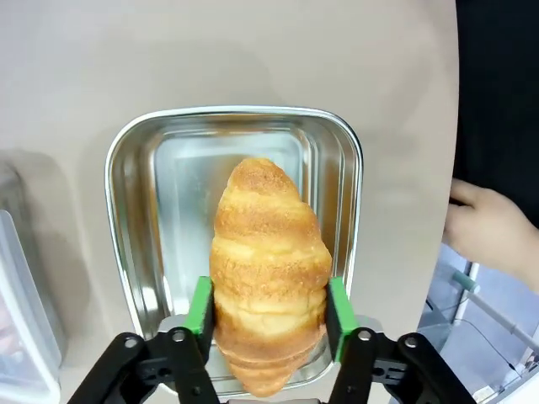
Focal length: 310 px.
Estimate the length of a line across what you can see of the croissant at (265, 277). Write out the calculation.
True size ≈ 5.2 cm
Endpoints: (210, 277), (328, 277)
Apparent size = 328 - 210 = 118 px
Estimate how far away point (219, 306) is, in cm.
12.5
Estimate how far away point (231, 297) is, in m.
0.122
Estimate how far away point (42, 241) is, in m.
0.180
